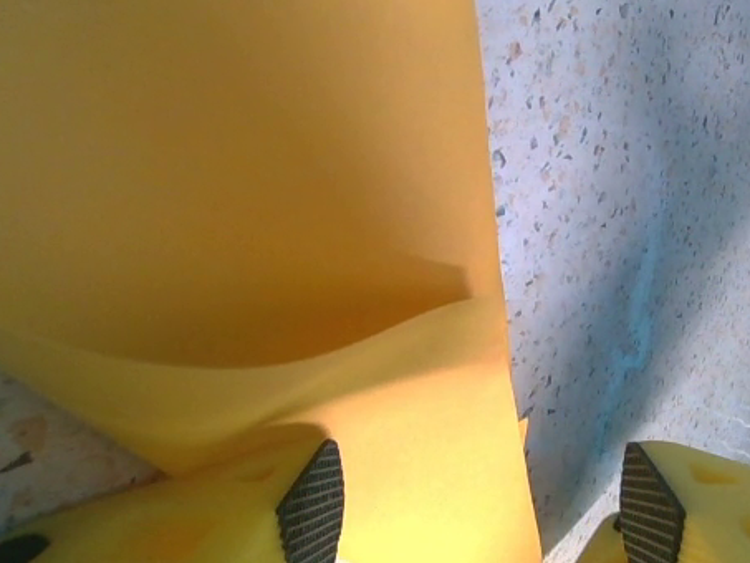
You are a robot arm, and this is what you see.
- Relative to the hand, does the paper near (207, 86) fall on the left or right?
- The paper near (207, 86)? left.
